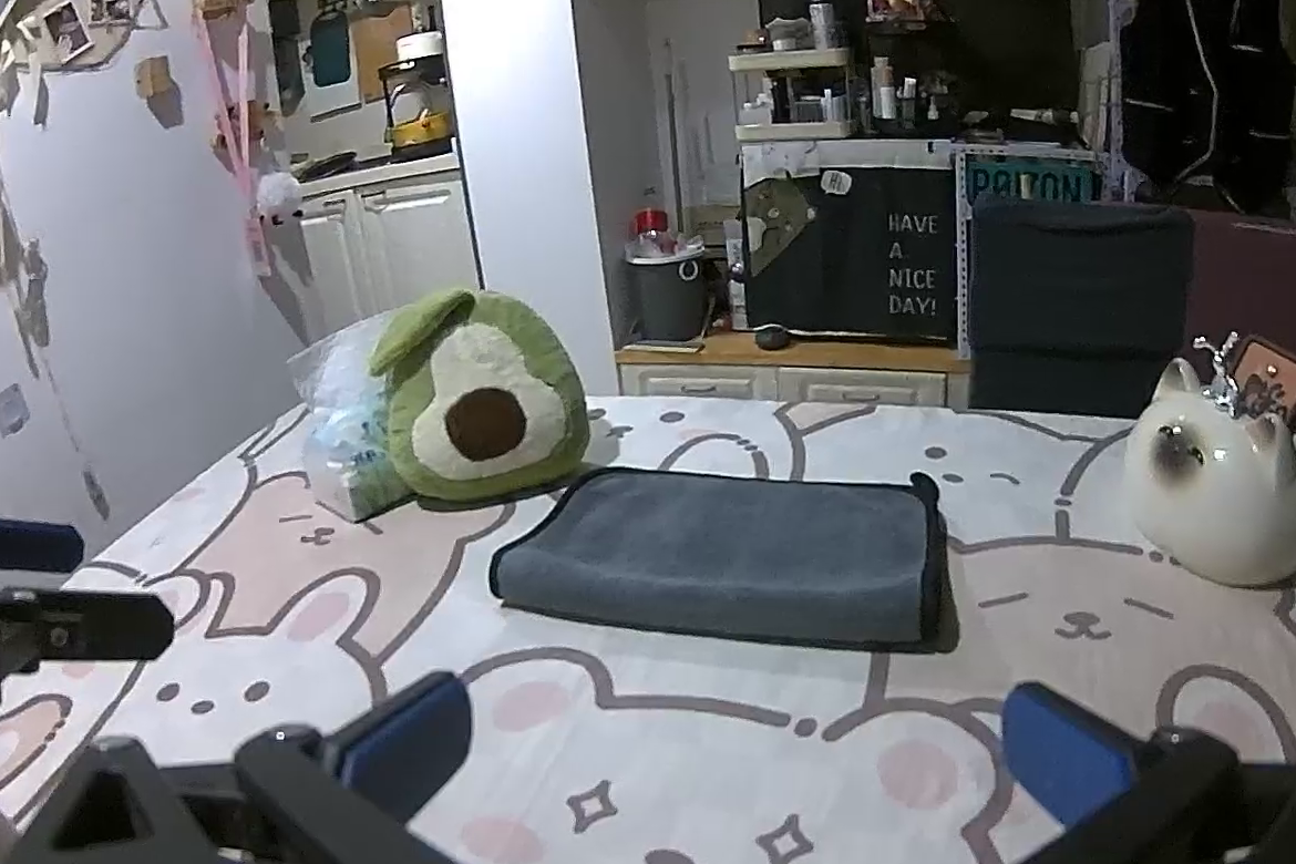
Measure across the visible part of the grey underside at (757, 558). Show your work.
Actual size ~ 28.2 cm
Opposite edges: (520, 543), (922, 569)
Size in pixels = sqrt((922 - 520)**2 + (569 - 543)**2) = 403 px
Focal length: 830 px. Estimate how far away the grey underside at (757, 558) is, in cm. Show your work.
Distance = focal length * actual size / size in pixels = 830 * 28.2 / 403 = 58.1 cm
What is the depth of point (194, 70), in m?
0.947
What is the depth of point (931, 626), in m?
0.488
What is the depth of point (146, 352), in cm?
98.1
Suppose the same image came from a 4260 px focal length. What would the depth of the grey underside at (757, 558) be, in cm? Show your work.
Distance = focal length * actual size / size in pixels = 4260 * 28.2 / 403 = 298.1 cm
